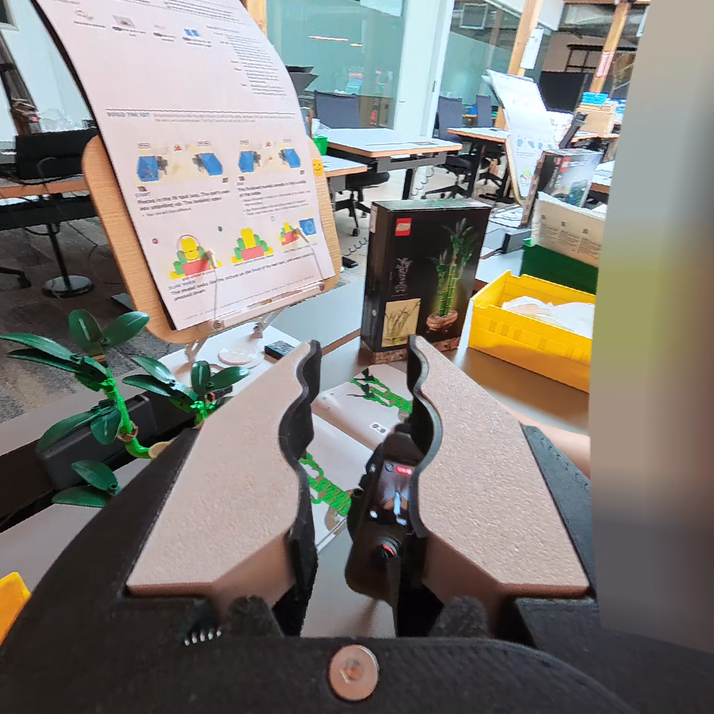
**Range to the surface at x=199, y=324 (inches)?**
21.0 inches

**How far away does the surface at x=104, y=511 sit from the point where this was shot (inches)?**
2.9 inches

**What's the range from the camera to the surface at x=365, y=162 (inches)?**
106.6 inches

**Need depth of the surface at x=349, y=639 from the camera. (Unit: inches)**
2.0 inches

